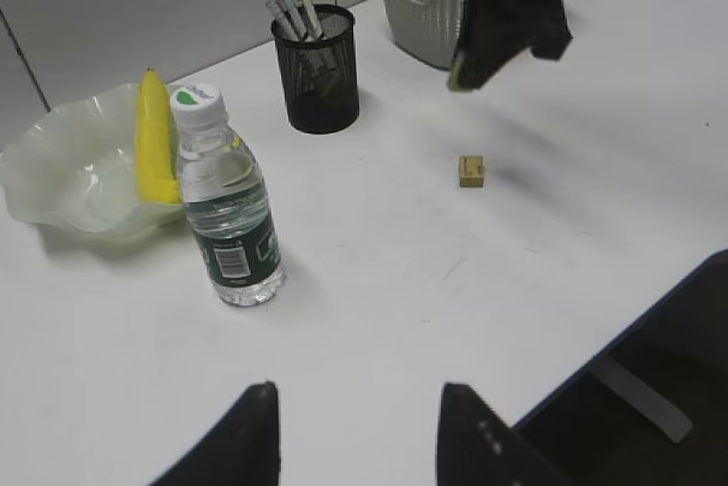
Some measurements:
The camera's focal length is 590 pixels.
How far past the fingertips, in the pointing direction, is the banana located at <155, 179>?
Something like 16.3 inches.

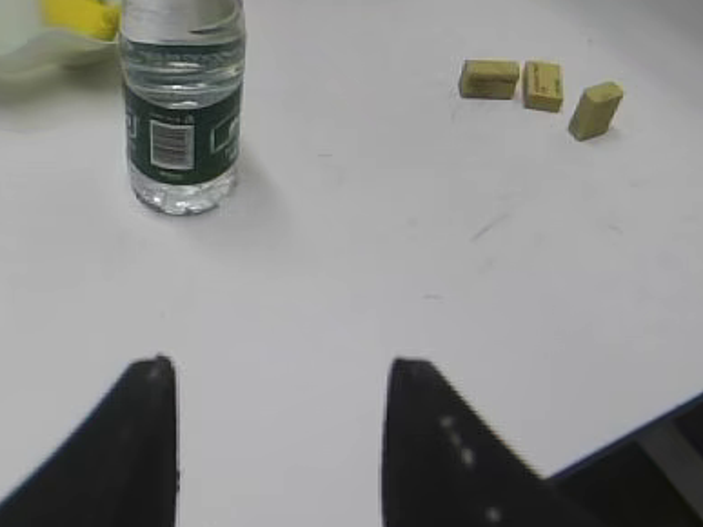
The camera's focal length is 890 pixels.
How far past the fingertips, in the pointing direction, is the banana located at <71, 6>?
Something like 16.5 inches.

